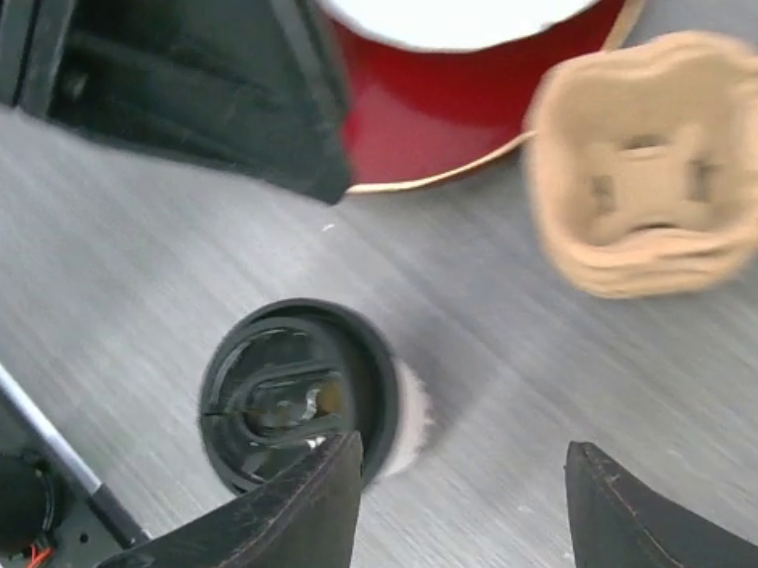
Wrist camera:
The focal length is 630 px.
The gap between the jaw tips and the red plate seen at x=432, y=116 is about 28.5 centimetres.
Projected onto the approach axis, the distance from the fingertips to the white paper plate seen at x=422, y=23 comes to 28.2 centimetres.
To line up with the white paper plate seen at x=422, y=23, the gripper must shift left.
